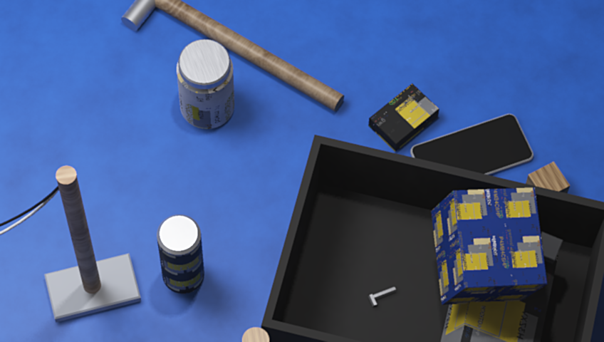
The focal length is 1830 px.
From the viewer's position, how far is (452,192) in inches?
84.11

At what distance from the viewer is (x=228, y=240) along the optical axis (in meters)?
2.326

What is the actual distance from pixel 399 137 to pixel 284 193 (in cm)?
16.6

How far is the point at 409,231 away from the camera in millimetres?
2332

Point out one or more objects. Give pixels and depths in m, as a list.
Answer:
- phone [479,147]: 2.380 m
- box [488,246]: 2.124 m

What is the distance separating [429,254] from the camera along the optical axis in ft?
7.610

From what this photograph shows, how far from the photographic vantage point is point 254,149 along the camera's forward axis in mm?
2383

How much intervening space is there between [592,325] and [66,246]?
66.8 centimetres

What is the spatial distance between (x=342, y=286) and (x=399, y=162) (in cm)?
17.8

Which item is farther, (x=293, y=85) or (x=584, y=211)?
(x=293, y=85)

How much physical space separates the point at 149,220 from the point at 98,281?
0.122 m

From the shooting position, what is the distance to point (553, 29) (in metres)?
2.467

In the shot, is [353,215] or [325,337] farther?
[353,215]

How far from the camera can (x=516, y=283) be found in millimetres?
2118

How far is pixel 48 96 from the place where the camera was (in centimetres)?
241.1

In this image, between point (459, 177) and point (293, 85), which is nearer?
point (459, 177)

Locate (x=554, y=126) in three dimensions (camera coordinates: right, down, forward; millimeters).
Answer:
(333, -59, 2404)

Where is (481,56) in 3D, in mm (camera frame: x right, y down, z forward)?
(240, -153, 2447)
